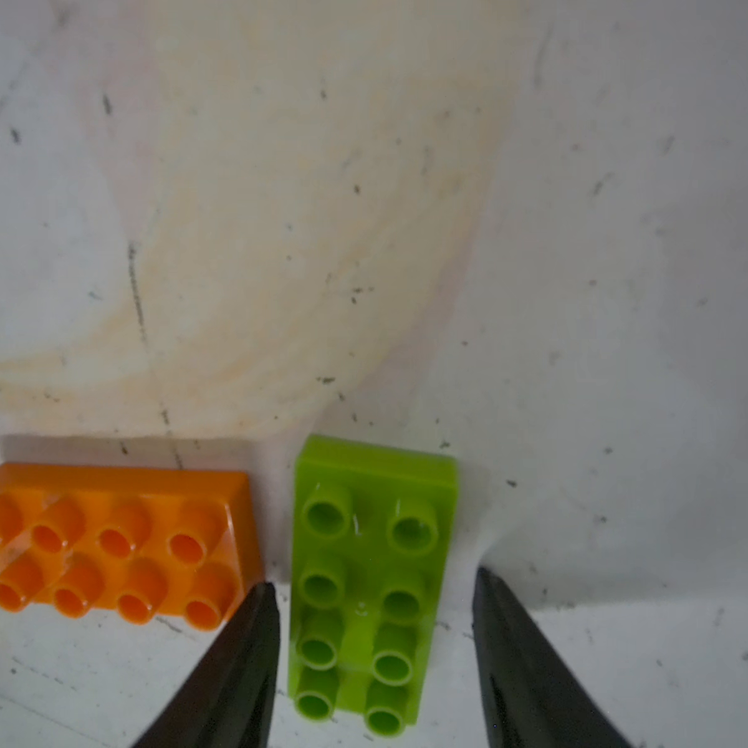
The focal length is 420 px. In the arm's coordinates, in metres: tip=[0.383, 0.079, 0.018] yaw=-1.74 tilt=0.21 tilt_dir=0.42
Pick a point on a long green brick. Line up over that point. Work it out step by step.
Long green brick: at (373, 512)
Spot straight below the gripper: (374, 604)
Error right in the picture ≈ 0.001 m
Error up in the picture ≈ 0.029 m
Picture right, in the arm's axes = (cos(yaw), sin(yaw)) = (cos(-1.74), sin(-1.74)) = (-0.168, -0.986)
Picture up, in the arm's axes = (-sin(yaw), cos(yaw)) = (0.986, -0.168)
Move = error right × picture right + error up × picture up = 0.001 × (-0.168, -0.986) + 0.029 × (0.986, -0.168) = (0.028, -0.006) m
New position = tip + move = (0.383, 0.079) + (0.028, -0.006) = (0.411, 0.073) m
Distance to move = √(0.028² + (-0.006)²) = 0.029 m
Lined up before the move (within 0.02 m)? 0.029 ≥ 0.02, so no
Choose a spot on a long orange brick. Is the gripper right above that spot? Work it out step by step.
Long orange brick: at (115, 544)
Spot straight below the gripper: (374, 604)
Error right in the picture ≈ -0.053 m
Error up in the picture ≈ 0.016 m
Picture right, in the arm's axes = (cos(yaw), sin(yaw)) = (cos(-1.74), sin(-1.74)) = (-0.168, -0.986)
Picture up, in the arm's axes = (-sin(yaw), cos(yaw)) = (0.986, -0.168)
Move = error right × picture right + error up × picture up = -0.053 × (-0.168, -0.986) + 0.016 × (0.986, -0.168) = (0.025, 0.050) m
New position = tip + move = (0.383, 0.079) + (0.025, 0.050) = (0.408, 0.129) m
Distance to move = √(0.025² + 0.050²) = 0.056 m
Lined up (within 0.02 m)? 0.056 ≥ 0.02, so no
